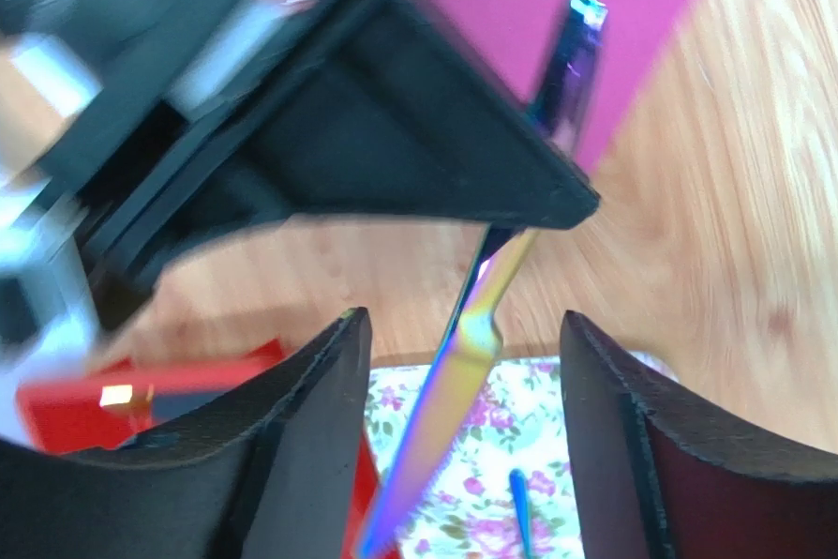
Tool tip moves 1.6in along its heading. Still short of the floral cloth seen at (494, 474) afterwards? Yes
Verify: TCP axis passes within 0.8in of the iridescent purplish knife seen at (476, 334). No
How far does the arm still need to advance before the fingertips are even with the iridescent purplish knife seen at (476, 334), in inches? 0.9in
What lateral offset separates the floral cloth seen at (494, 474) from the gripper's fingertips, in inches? Right: 0.7in
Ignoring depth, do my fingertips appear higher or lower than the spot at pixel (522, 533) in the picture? Higher
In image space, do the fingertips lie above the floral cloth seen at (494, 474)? Yes
